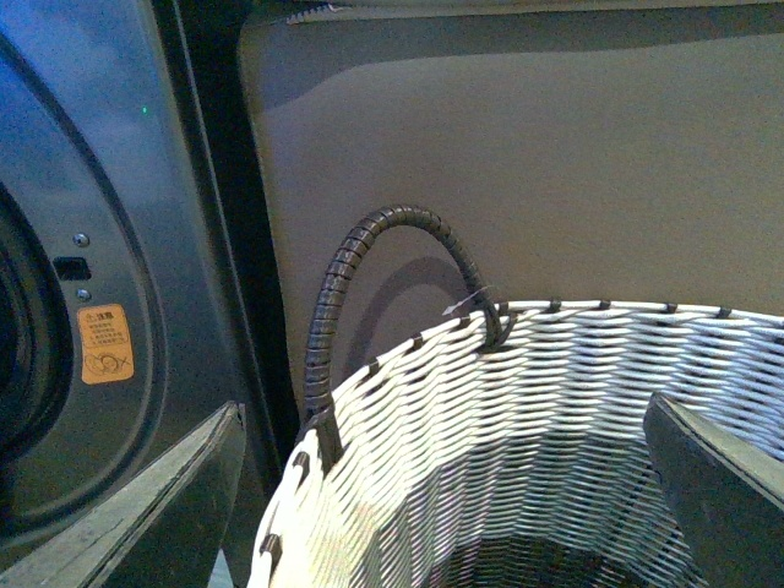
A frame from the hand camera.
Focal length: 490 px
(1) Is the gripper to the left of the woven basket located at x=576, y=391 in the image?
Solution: Yes.
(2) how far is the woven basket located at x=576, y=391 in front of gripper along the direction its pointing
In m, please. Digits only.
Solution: 0.191
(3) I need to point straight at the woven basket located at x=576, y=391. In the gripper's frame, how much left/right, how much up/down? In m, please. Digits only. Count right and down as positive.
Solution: 0.122, 0.159
